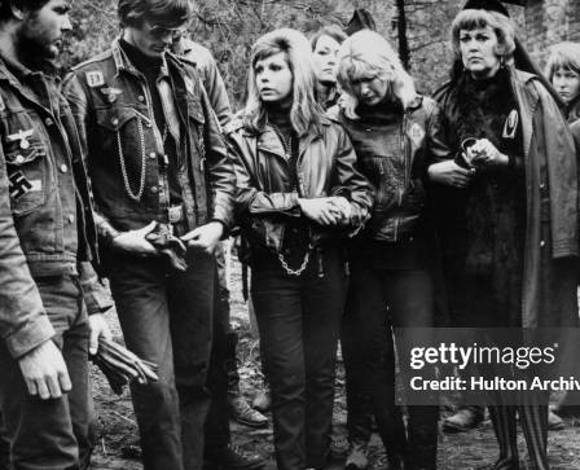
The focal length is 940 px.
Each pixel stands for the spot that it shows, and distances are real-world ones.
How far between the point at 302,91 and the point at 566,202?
4.71 ft

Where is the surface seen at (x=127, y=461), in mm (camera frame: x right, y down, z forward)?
(-828, 1155, 4774)

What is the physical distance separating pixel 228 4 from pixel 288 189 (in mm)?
1052

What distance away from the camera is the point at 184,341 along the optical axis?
15.0ft

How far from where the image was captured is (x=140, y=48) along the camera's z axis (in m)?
4.58

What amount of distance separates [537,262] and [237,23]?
1960 mm

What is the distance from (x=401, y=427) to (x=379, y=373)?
31 cm

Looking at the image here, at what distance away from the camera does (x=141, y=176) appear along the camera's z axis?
14.7ft

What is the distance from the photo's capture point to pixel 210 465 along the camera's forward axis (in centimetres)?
479

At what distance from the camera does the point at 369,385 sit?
470 cm

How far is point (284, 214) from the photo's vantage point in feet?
15.0

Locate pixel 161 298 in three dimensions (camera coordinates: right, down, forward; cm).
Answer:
(-62, 31, 454)

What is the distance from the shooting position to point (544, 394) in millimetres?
4684

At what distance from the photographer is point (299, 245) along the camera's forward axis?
460 centimetres

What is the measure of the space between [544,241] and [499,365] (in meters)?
0.67

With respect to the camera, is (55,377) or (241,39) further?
(241,39)

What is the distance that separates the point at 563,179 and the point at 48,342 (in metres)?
2.60

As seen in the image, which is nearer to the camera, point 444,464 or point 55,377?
point 55,377

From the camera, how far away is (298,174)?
4604 mm

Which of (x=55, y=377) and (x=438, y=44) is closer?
(x=55, y=377)

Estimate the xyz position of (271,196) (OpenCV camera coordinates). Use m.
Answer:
(-0.09, -0.19, 4.59)
